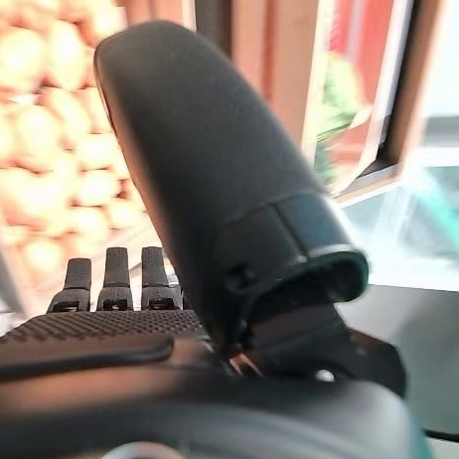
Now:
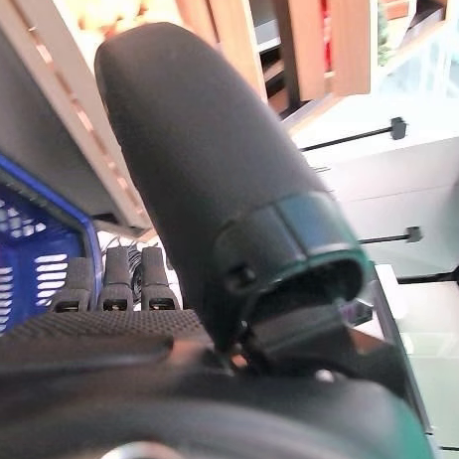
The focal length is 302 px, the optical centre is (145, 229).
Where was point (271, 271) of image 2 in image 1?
on the gripper
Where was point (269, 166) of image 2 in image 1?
on the gripper
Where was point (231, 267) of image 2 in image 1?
on the gripper
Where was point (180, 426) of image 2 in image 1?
on the gripper
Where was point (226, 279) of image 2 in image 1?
on the gripper
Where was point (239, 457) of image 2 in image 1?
on the gripper
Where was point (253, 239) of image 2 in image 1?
on the gripper
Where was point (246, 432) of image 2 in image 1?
on the gripper
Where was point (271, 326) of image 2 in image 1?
on the gripper
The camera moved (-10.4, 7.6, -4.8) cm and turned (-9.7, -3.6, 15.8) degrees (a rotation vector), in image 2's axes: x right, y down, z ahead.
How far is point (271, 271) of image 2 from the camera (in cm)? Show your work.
In image 1: it moves with the camera, so can't triangulate
Estimated depth ≈ 5.2 cm
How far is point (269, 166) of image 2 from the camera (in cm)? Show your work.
In image 1: it moves with the camera, so can't triangulate
Estimated depth ≈ 5.7 cm
